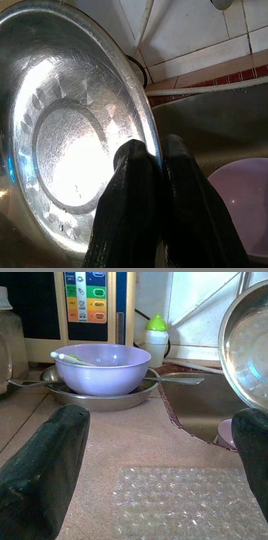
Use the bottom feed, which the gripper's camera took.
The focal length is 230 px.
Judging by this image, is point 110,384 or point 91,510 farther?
point 110,384

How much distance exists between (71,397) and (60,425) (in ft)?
0.714

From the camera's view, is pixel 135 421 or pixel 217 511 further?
pixel 135 421

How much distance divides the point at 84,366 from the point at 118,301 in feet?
0.570

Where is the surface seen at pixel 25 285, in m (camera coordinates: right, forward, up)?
(-0.176, 0.372, 0.197)

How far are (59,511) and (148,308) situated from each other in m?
0.547

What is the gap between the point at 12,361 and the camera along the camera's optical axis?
1.090ft

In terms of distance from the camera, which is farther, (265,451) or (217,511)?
(217,511)

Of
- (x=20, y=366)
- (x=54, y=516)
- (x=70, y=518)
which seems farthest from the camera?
(x=20, y=366)

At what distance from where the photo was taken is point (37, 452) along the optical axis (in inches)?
2.52

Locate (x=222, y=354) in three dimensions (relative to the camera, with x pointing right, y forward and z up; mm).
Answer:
(101, 251, 58)

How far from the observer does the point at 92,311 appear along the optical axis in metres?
0.393

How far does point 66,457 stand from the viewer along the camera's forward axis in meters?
0.072

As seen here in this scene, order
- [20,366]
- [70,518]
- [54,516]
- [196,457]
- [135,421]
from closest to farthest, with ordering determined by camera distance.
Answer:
[54,516] < [70,518] < [196,457] < [135,421] < [20,366]

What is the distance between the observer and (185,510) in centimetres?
17.4

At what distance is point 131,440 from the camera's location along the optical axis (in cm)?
25.7

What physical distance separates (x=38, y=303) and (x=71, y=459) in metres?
0.386

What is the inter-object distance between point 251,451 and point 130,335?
1.226 feet

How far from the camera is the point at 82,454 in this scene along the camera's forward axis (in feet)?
0.309

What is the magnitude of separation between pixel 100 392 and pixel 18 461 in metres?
0.247

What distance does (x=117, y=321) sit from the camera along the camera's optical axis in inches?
15.90

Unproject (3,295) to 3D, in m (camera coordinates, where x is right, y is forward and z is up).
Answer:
(-0.173, 0.306, 0.147)

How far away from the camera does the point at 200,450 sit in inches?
9.60
